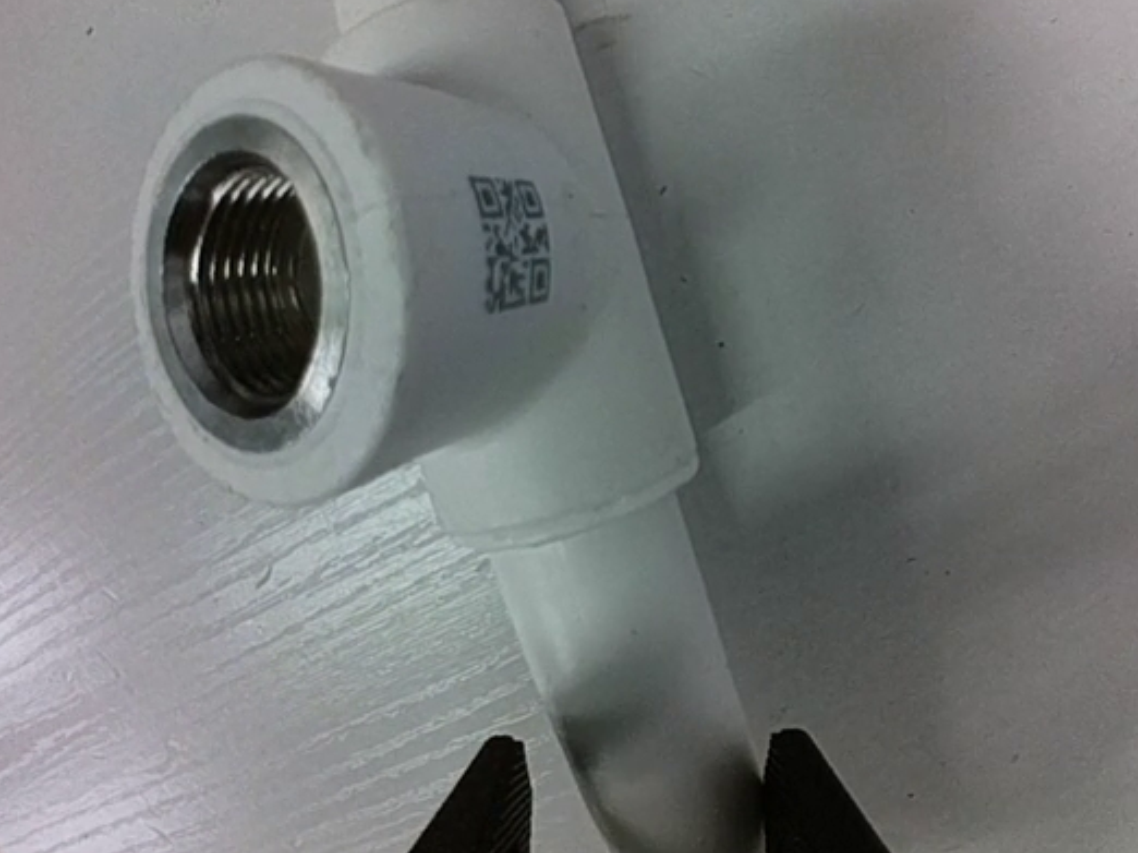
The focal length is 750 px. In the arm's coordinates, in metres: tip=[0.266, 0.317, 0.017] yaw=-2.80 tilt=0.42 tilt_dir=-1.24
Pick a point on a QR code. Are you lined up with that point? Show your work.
QR code: pixel (511, 203)
Spot straight below the gripper: (663, 761)
Gap right in the picture ≈ -0.013 m
Gap up in the picture ≈ 0.068 m
Picture right, in the arm's axes = (cos(yaw), sin(yaw)) = (cos(-2.80), sin(-2.80)) = (-0.942, -0.335)
Picture up, in the arm's axes = (-sin(yaw), cos(yaw)) = (0.335, -0.942)
Move = gap right · picture right + gap up · picture up = -0.013 · (-0.942, -0.335) + 0.068 · (0.335, -0.942) = (0.035, -0.060) m
New position = tip + move = (0.266, 0.317) + (0.035, -0.060) = (0.301, 0.257) m
Length of the move = √(0.035² + (-0.060)²) = 0.069 m
Lined up (within 0.02 m)? 0.069 ≥ 0.02, so no
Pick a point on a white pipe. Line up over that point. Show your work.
White pipe: pixel (607, 603)
Spot straight below the gripper: (663, 761)
Gap right in the picture ≈ -0.006 m
Gap up in the picture ≈ 0.027 m
Picture right, in the arm's axes = (cos(yaw), sin(yaw)) = (cos(-2.80), sin(-2.80)) = (-0.942, -0.335)
Picture up, in the arm's axes = (-sin(yaw), cos(yaw)) = (0.335, -0.942)
Move = gap right · picture right + gap up · picture up = -0.006 · (-0.942, -0.335) + 0.027 · (0.335, -0.942) = (0.015, -0.023) m
New position = tip + move = (0.266, 0.317) + (0.015, -0.023) = (0.281, 0.294) m
Length of the move = √(0.015² + (-0.023)²) = 0.027 m
Lined up to begin with (within 0.02 m)? 0.027 ≥ 0.02, so no
